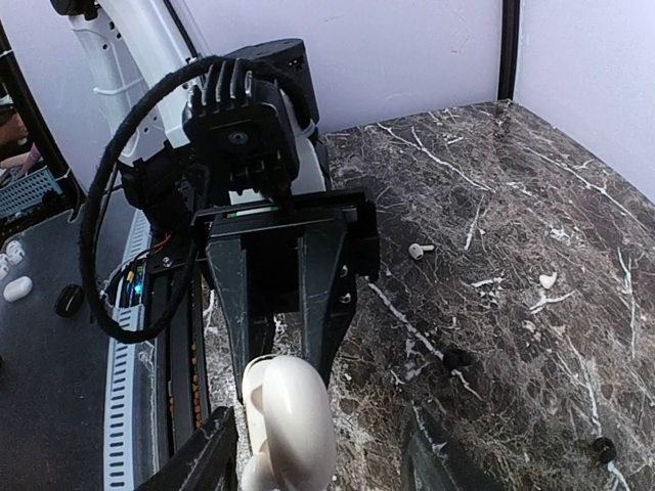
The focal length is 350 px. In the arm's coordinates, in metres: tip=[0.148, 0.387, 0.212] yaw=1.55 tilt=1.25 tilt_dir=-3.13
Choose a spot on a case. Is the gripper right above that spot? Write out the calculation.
Case: at (292, 414)
Spot straight below the gripper: (322, 431)
Error right in the image ≈ -0.009 m
Error up in the image ≈ 0.005 m
Image right, in the arm's axes = (cos(yaw), sin(yaw)) = (cos(1.55), sin(1.55)) = (0.021, 1.000)
Image up, in the arm's axes = (-sin(yaw), cos(yaw)) = (-1.000, 0.021)
Move = error right · image right + error up · image up = -0.009 · (0.021, 1.000) + 0.005 · (-1.000, 0.021) = (-0.005, -0.009) m
Target = tip + move = (0.148, 0.387) + (-0.005, -0.009) = (0.143, 0.378) m
Length of the move = √((-0.005)² + (-0.009)²) = 0.010 m
Lined up (within 0.02 m)? 0.010 < 0.02, so yes
